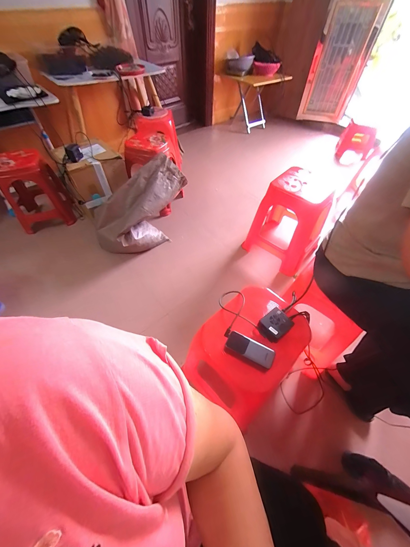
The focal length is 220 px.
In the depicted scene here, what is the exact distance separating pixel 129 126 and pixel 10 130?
82.4 cm

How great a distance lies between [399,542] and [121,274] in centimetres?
163.9

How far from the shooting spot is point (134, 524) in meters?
0.149

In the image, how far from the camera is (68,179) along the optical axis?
1.303m

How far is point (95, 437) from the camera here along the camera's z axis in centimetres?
13.0

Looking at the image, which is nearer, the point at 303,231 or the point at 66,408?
the point at 66,408

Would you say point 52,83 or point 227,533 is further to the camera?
point 52,83

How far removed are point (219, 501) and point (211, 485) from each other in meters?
0.015

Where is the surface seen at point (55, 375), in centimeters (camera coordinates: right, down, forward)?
(-8.5, 5.8, 12.5)

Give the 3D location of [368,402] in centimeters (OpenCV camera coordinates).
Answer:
(62.4, 49.2, 84.0)

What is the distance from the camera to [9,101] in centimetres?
123.5

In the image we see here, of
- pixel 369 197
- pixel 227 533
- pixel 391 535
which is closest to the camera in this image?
pixel 227 533

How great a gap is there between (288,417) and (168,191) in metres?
1.320

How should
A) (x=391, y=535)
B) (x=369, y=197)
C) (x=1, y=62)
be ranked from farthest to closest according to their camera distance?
1. (x=1, y=62)
2. (x=391, y=535)
3. (x=369, y=197)

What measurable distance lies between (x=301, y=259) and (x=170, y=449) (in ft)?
4.315

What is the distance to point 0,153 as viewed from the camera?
4.532ft

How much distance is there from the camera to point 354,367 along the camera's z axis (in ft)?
2.957

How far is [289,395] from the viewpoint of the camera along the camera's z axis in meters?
0.970

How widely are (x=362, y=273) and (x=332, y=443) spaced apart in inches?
30.35

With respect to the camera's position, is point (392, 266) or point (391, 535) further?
point (391, 535)

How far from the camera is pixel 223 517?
0.240m

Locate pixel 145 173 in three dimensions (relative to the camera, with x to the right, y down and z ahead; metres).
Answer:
(-0.347, -0.584, 1.278)

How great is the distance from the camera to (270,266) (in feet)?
4.559
